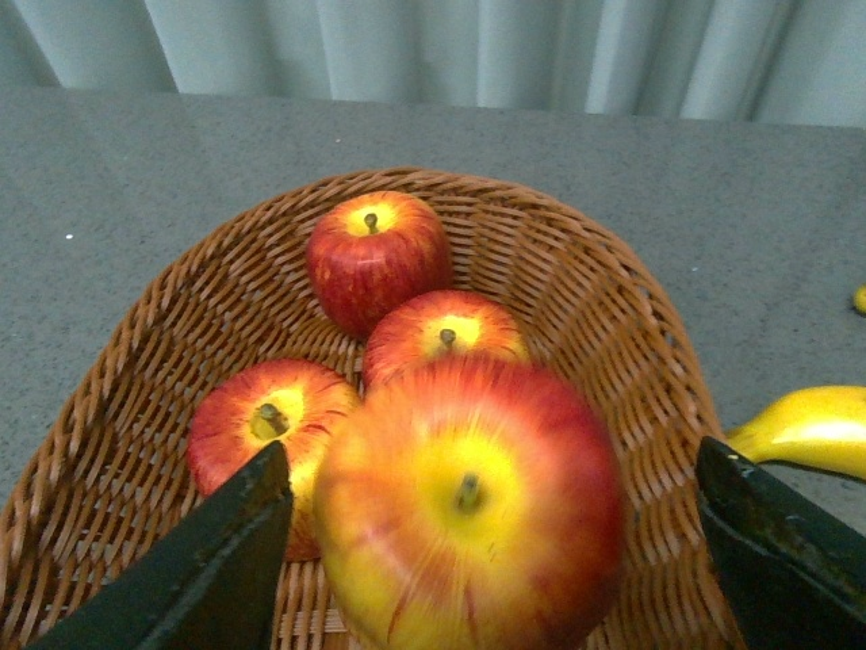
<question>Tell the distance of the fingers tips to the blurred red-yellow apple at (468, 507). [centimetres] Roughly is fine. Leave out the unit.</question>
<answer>1</answer>
